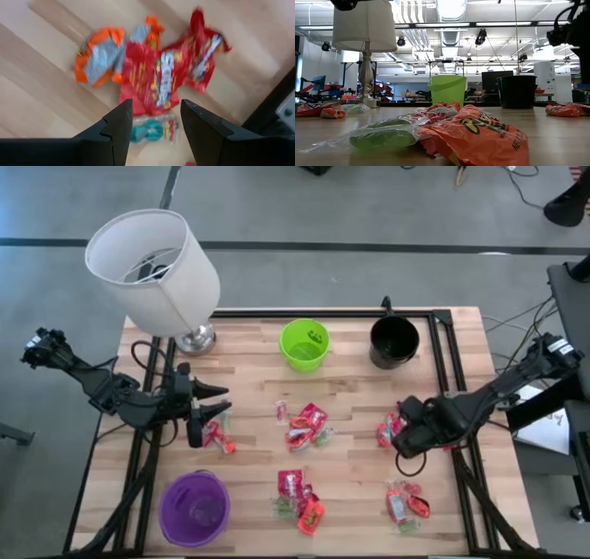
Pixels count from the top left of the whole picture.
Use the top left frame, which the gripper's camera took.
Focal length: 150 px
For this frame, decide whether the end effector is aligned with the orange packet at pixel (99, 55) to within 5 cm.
no
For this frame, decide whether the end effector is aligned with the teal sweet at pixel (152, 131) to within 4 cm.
no
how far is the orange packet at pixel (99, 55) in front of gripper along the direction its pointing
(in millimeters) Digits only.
55
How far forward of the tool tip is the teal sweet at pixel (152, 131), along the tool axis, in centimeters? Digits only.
4.9
